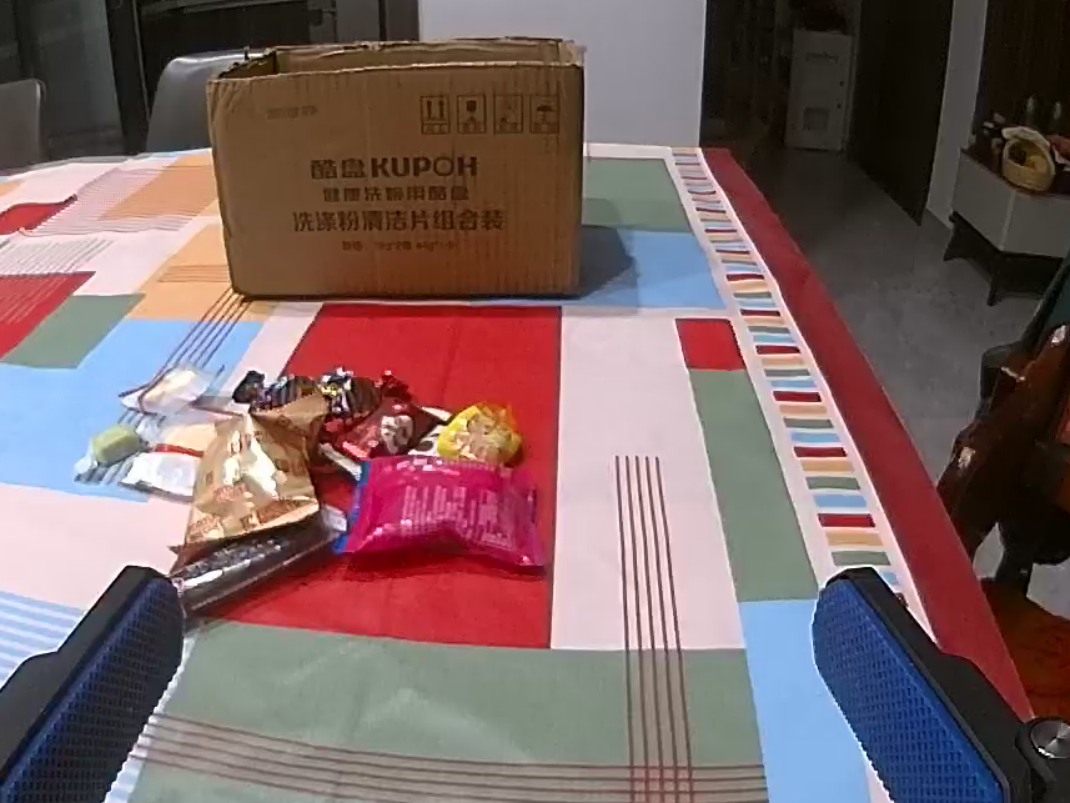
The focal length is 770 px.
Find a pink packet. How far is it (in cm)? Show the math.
Location: (448, 505)
Opposite edges: (353, 502), (534, 517)
Apparent size = √((534 - 353)² + (517 - 502)²) = 182 px
Physical size ≈ 7.4 cm
Depth = focal length · physical size / apparent size = 770 · 7.4 / 182 = 31.3 cm
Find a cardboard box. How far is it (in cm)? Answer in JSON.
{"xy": [413, 171], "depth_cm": 45.7}
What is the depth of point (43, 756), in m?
0.064
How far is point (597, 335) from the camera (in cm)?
45.8
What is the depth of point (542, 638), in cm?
26.6
